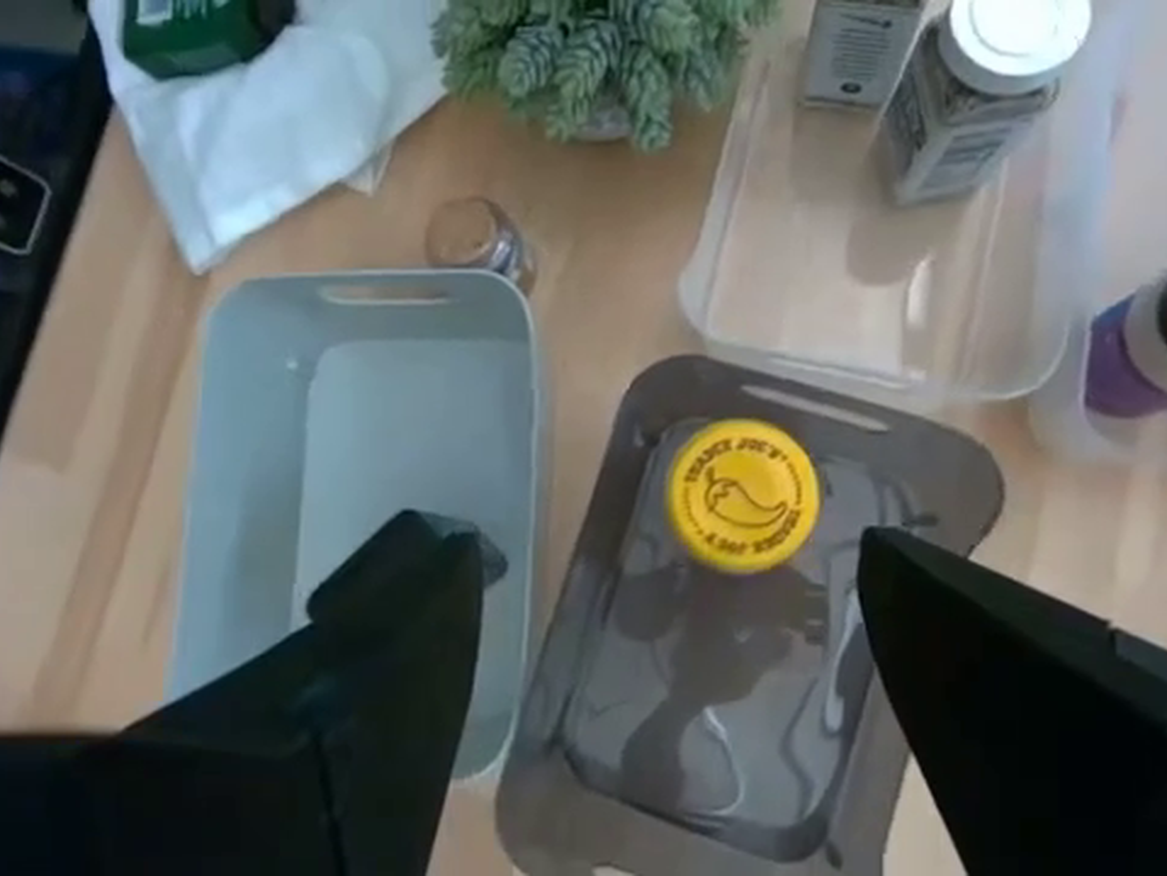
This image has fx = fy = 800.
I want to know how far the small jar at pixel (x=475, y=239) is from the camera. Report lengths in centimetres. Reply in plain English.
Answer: The small jar at pixel (x=475, y=239) has a depth from the camera of 34.1 cm.
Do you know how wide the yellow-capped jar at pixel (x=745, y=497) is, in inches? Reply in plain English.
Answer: A grasp on the yellow-capped jar at pixel (x=745, y=497) requires a jaw opening of about 1.9 in.
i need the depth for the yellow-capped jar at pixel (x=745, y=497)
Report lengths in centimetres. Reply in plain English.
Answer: Along the camera's viewing axis, the yellow-capped jar at pixel (x=745, y=497) is 25.5 cm out.
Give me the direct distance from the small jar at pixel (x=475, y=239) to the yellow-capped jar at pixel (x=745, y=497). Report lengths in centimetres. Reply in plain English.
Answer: The distance of the small jar at pixel (x=475, y=239) from the yellow-capped jar at pixel (x=745, y=497) is about 16.8 cm.
